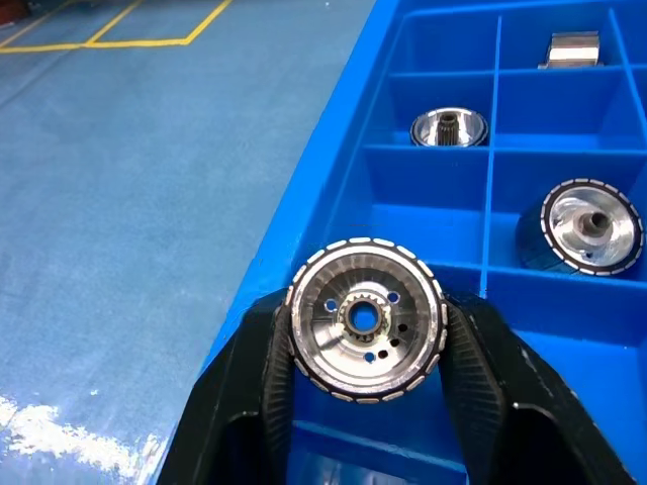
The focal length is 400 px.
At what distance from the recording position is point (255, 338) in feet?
0.263

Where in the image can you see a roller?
[365,319]

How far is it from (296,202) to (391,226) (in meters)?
0.065

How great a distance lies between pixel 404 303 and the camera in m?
0.099

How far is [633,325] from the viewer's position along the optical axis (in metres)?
0.121

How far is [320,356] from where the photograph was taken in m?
0.097

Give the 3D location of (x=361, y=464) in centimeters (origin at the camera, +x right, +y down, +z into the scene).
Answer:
(1.0, 6.0, 10.7)

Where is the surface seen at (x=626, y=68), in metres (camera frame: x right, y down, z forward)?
(0.125, -0.073, 0.162)

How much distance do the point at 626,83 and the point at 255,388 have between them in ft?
0.612

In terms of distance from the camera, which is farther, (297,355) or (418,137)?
(418,137)

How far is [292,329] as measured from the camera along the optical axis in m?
0.098

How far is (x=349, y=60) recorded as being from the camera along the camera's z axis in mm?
177

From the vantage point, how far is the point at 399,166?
166 millimetres

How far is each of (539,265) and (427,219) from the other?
2.02 inches

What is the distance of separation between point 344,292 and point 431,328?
24 millimetres

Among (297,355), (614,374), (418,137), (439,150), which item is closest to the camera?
(297,355)

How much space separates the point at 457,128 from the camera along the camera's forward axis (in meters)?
0.177

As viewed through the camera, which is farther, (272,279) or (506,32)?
(506,32)
